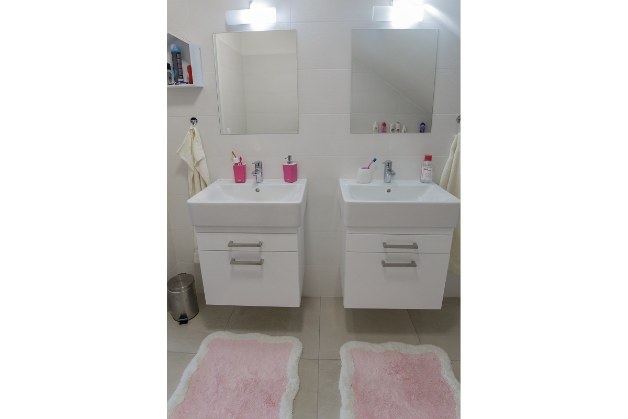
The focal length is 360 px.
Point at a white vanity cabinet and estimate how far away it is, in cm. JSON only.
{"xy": [395, 268], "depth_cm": 183.1}
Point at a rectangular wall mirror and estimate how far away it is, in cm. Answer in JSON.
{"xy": [256, 81], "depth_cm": 209.6}
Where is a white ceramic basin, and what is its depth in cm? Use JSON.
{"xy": [249, 204], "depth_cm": 174.7}
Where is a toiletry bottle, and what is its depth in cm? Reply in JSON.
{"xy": [177, 63], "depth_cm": 201.1}
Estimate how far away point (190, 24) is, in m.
2.017
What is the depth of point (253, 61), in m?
2.065
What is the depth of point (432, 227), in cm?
176.3
